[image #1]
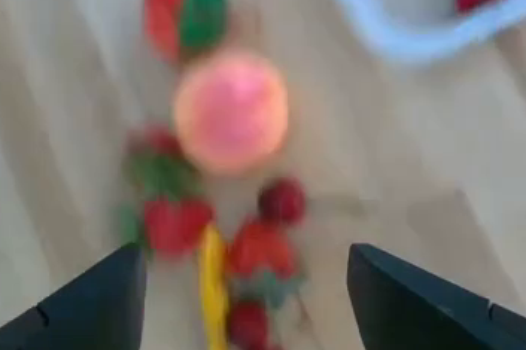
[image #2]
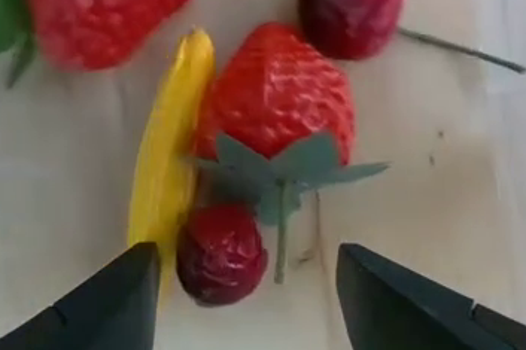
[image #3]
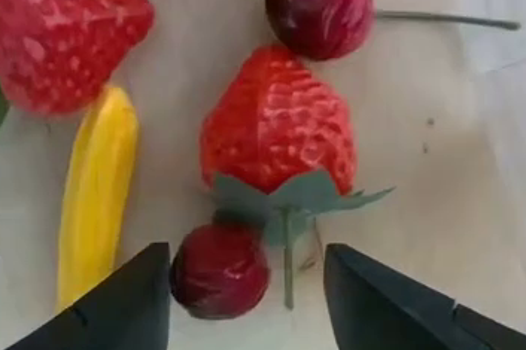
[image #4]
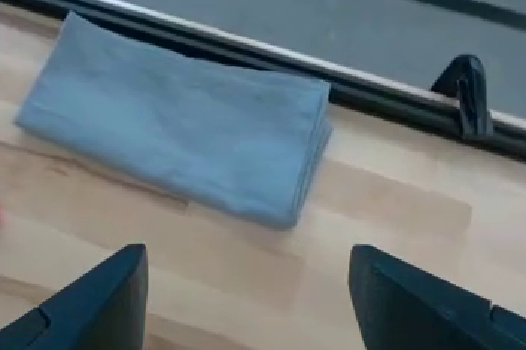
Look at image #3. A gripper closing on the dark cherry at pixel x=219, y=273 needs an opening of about 2 centimetres.
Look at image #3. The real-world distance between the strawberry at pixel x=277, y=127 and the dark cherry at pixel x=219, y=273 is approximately 3 centimetres.
